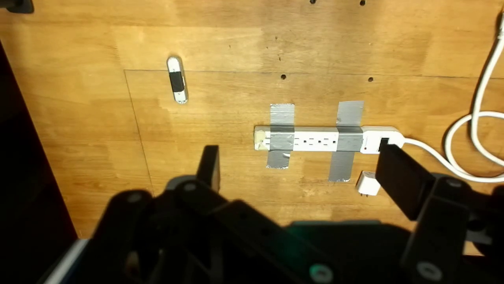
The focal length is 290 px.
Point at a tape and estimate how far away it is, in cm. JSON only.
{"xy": [280, 109], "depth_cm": 57.4}
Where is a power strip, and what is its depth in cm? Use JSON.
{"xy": [315, 139], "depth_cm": 57.0}
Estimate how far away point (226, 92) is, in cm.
56.6
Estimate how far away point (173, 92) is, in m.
0.547
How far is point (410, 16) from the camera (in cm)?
48.0
